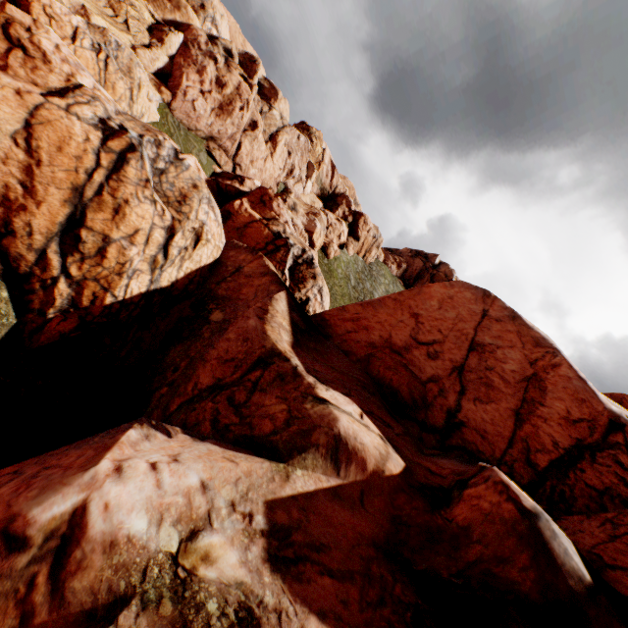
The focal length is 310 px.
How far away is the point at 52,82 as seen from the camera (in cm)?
1159

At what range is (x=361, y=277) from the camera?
167 feet

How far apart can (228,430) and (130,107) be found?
19.9 meters

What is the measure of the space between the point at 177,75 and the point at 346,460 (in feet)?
91.4

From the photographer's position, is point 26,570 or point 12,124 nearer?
point 26,570

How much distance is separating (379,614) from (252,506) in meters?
3.21

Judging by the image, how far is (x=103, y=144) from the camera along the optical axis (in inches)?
480

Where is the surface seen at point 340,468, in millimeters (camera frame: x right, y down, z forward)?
(739, 4395, 8930)

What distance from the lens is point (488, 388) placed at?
17250 millimetres

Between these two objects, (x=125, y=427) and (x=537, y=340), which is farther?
(x=537, y=340)

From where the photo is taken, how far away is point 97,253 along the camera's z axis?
39.7 feet

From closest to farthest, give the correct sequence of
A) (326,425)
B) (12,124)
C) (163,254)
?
1. (326,425)
2. (12,124)
3. (163,254)

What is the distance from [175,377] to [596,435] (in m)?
18.6

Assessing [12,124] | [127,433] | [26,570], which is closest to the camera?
[26,570]

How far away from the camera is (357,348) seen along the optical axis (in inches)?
805

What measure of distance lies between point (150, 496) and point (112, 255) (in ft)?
33.2

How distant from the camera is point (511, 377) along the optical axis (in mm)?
17297

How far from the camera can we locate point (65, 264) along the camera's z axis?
456 inches

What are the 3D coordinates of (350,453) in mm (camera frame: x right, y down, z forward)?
(1069, 4063, 9125)

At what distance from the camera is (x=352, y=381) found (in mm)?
14102

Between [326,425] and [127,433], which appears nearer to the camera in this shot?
[127,433]

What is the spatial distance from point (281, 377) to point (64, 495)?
715 cm

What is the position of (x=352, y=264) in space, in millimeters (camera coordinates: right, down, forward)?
(6218, -7950, 50375)
